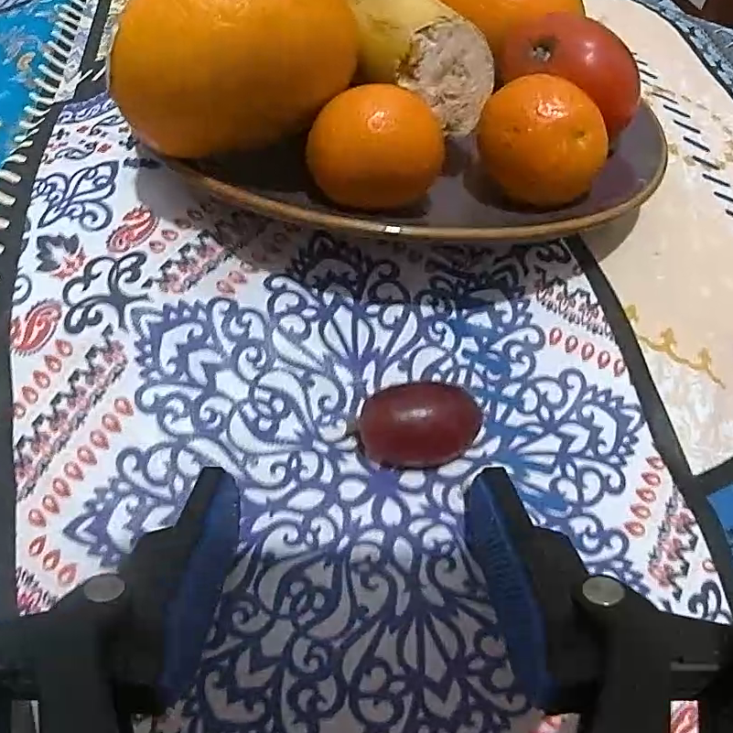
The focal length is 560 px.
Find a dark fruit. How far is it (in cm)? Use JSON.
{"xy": [425, 424], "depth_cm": 12.2}
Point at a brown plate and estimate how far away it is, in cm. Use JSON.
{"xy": [272, 184], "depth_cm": 14.0}
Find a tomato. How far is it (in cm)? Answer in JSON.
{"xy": [572, 48], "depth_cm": 14.8}
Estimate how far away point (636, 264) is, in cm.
16.4
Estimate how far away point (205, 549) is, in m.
0.095
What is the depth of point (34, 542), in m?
0.108
